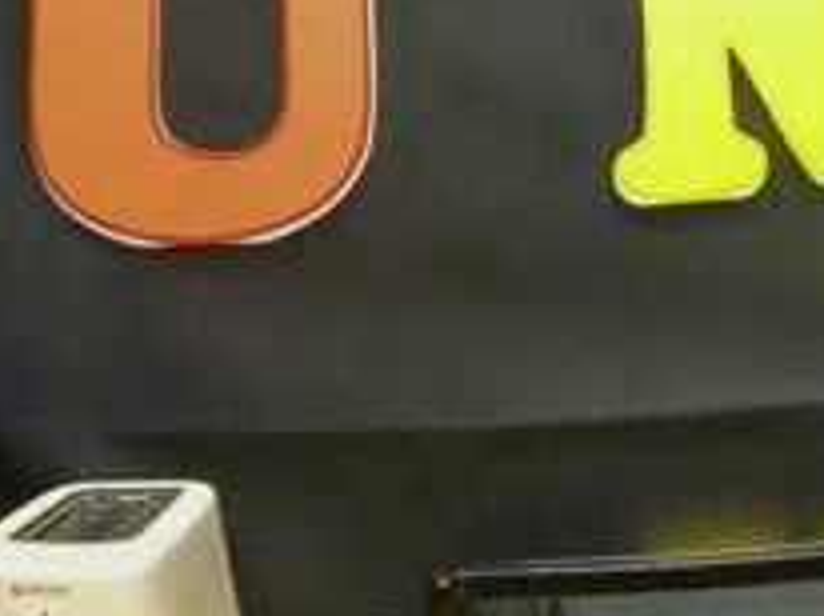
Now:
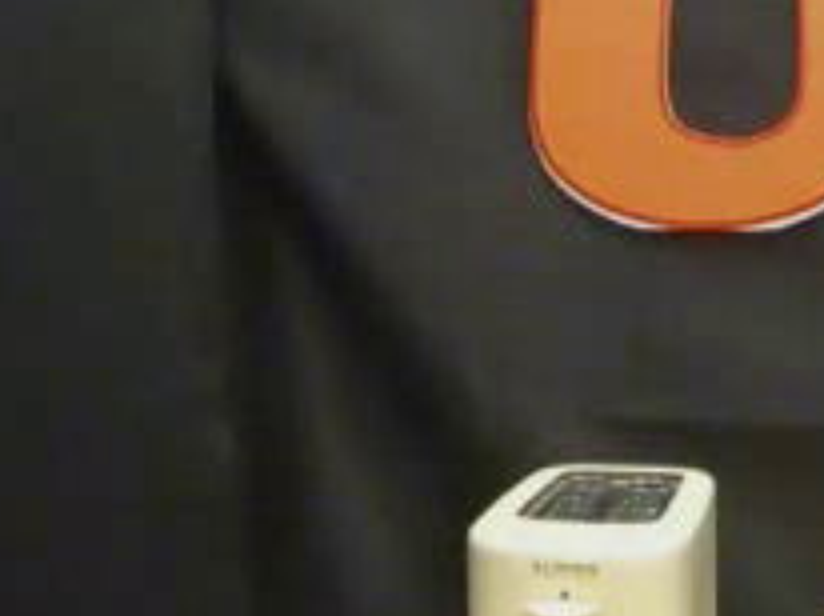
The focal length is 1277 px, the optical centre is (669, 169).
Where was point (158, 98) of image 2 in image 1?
out of view
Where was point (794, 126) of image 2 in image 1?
[281, 135]
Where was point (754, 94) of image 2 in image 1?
[242, 106]
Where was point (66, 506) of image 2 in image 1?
out of view
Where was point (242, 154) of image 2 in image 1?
out of view
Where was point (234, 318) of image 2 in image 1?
out of view
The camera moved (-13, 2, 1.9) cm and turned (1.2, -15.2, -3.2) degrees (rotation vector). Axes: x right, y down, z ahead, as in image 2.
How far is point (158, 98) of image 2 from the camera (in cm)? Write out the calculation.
Same point in image 1: out of view, so can't triangulate
Estimated depth ≈ 87.4 cm
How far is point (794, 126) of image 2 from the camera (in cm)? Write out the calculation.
Same point in image 1: (281, 135)
Lens distortion: too large to triangulate
Estimated depth ≈ 92.3 cm
